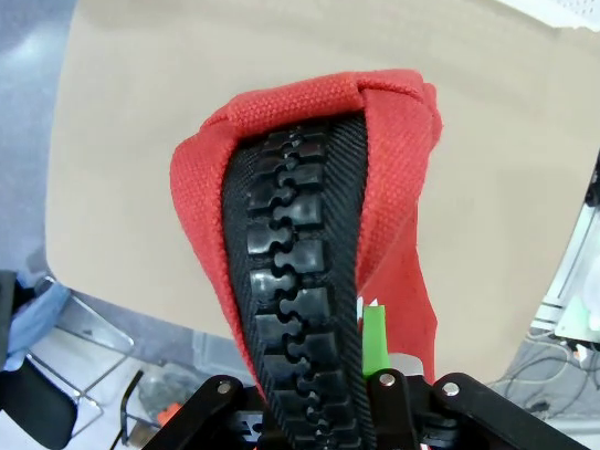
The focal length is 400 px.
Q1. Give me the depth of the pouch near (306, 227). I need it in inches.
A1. The depth is 2.6 inches.

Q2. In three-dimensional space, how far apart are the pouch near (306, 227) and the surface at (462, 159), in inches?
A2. Somewhere around 13.8 inches.

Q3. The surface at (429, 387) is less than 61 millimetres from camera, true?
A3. No.

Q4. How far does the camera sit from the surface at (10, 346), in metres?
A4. Its depth is about 1.164 metres.

